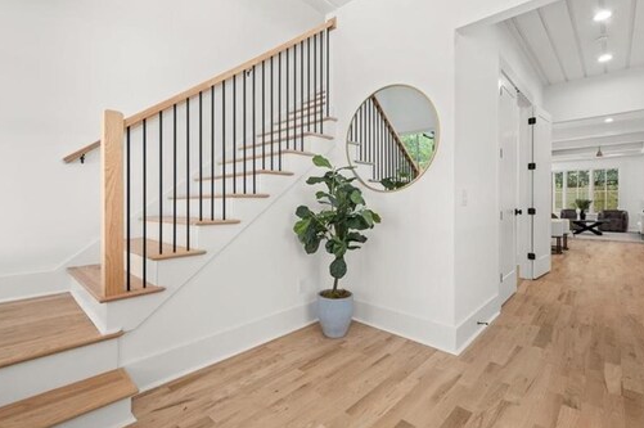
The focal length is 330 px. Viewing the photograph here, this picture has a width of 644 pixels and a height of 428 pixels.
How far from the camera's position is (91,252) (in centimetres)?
265

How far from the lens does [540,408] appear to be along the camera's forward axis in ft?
5.64

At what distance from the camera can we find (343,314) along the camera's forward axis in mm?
2607

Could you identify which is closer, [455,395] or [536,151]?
[455,395]

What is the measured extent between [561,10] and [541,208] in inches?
98.6

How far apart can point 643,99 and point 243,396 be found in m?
6.05

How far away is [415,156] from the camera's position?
2733 millimetres

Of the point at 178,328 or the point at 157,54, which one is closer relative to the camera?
the point at 178,328

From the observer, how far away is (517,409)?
1.71 meters

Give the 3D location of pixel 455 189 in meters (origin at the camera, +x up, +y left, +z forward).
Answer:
(0.17, -0.98, 2.46)

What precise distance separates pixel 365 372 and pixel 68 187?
8.39 feet

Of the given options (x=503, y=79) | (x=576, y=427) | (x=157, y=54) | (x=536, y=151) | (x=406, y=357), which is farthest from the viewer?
(x=536, y=151)

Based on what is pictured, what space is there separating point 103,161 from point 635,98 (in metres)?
6.28

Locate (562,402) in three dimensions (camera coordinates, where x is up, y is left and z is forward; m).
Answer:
(-1.03, -1.30, 1.76)

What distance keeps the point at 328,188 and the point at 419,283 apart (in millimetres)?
1055

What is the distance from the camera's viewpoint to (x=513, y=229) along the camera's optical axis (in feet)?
12.9

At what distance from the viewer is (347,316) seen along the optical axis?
2631 mm

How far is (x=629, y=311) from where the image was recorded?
3.18 meters

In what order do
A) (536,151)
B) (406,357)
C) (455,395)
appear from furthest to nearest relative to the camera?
(536,151) → (406,357) → (455,395)

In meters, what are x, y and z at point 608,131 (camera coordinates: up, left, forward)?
(2.00, -7.05, 8.32)

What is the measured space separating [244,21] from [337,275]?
2.86 m

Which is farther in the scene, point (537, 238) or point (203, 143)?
point (537, 238)

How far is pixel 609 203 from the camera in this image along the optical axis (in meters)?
12.1
